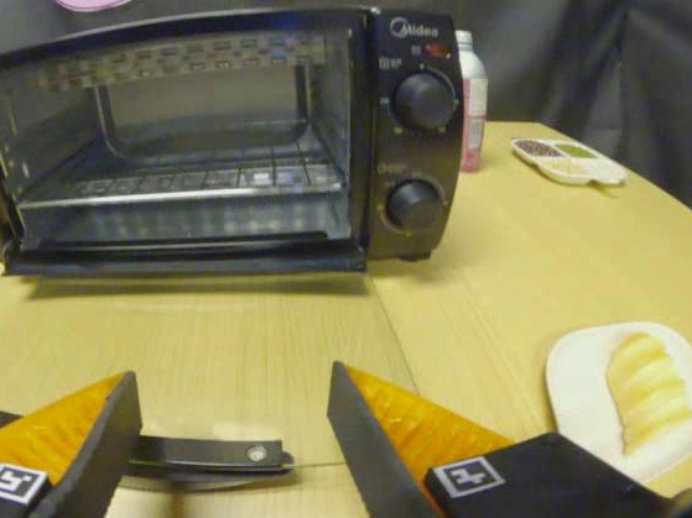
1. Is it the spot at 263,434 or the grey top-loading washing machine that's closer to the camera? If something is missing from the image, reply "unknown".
unknown
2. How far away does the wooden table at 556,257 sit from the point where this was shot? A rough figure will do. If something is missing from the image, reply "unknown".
The distance between the lens and the wooden table at 556,257 is 35cm.
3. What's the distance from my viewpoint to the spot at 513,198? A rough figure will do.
The spot at 513,198 lies at roughly 46cm from the camera.
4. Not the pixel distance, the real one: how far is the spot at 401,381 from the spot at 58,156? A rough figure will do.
Taking depth into account, the spot at 401,381 and the spot at 58,156 are 34cm apart.
